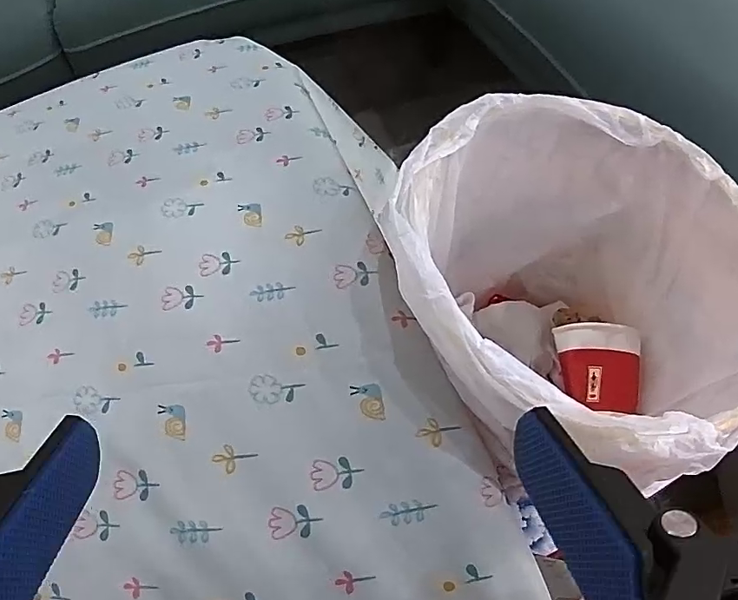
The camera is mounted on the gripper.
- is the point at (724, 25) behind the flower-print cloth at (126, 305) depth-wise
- Yep
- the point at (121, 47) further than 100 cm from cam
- Nope
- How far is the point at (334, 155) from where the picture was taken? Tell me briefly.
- From the lens, the point at (334, 155) is about 34.8 cm away.
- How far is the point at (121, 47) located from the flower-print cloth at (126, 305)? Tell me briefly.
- The distance of the point at (121, 47) from the flower-print cloth at (126, 305) is about 63.1 cm.
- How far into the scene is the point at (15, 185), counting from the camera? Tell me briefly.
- From where the picture was taken, the point at (15, 185) is about 33.9 cm away.
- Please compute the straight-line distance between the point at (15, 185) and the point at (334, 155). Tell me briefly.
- The point at (334, 155) lies at a distance from the point at (15, 185) of about 24.9 cm.
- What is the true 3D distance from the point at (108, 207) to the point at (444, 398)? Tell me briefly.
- From the point at (108, 207) to the point at (444, 398) it is 24.6 cm.
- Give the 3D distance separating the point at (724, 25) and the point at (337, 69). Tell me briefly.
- Between the point at (724, 25) and the point at (337, 69), the distance is 81.2 cm.
